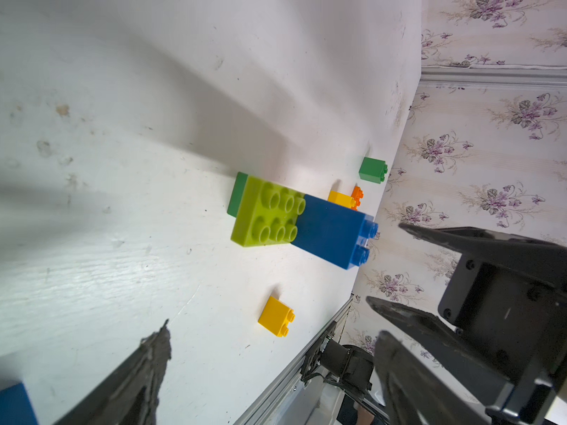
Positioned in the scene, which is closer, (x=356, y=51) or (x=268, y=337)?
(x=356, y=51)

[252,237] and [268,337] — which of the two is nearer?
[252,237]

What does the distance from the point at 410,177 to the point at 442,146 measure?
4.85 inches

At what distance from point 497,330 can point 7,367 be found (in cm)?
27.2

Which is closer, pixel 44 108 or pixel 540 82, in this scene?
pixel 44 108

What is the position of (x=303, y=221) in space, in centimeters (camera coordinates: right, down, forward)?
(1.2, 0.5, 15.0)

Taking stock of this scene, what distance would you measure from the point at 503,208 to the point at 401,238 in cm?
27.5

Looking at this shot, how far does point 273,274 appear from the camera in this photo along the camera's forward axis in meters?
0.280

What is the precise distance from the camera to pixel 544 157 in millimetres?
678

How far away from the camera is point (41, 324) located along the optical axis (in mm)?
100

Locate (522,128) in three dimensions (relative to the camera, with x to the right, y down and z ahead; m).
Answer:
(0.667, -0.220, 0.697)

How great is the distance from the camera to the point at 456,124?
0.767 m

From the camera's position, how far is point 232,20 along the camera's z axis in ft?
0.445

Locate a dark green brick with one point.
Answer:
(238, 193)

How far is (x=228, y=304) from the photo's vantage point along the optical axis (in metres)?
0.218

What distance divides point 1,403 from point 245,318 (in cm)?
18.1

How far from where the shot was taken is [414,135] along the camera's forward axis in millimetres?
820

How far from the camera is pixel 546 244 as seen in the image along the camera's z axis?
0.151 metres
